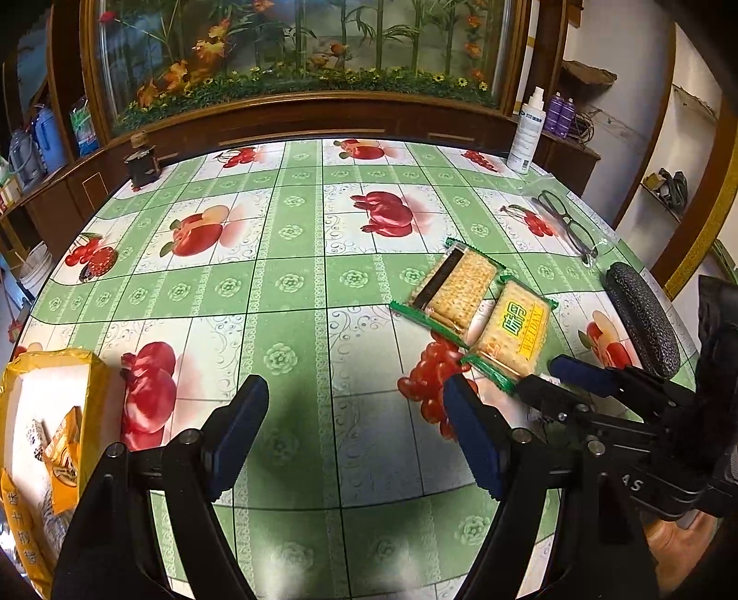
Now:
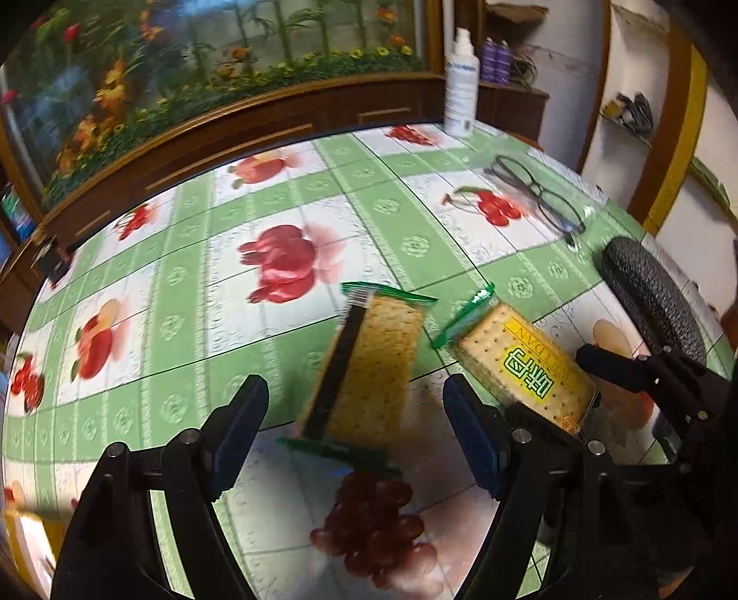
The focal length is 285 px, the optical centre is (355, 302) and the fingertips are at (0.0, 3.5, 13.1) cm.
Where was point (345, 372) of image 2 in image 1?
[445, 280]
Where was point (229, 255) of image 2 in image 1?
[343, 199]
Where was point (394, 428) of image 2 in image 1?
[472, 314]
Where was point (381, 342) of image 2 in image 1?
[470, 272]
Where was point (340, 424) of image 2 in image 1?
[437, 304]
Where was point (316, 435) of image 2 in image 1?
[420, 307]
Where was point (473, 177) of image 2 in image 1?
[523, 201]
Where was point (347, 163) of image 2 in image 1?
[432, 166]
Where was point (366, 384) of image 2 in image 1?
[457, 289]
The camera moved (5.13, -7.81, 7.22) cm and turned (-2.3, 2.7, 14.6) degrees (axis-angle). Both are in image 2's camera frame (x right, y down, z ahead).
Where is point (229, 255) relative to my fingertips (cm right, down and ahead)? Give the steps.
Same point in image 1: (343, 199)
Lens distortion: too large to triangulate
Depth: about 22.8 cm
Right of the camera: about -10.8 cm
Down from the camera: about -4.1 cm
From the fingertips = (right, down, depth) - fingertips = (-10.8, -4.1, 22.8) - (0.0, 3.5, 13.1) = (-10.8, -7.6, 9.7) cm
Is that point where the fingertips would close? no
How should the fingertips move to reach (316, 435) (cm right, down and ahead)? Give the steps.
Same point in image 1: (420, 307)
Lens distortion: too large to triangulate
Depth: about 12.0 cm
Right of the camera: about -1.8 cm
Down from the camera: about 6.1 cm
From the fingertips = (right, down, depth) - fingertips = (-1.8, 6.1, 12.0) - (0.0, 3.5, 13.1) = (-1.8, 2.6, -1.1) cm
Is that point where the fingertips would close? no
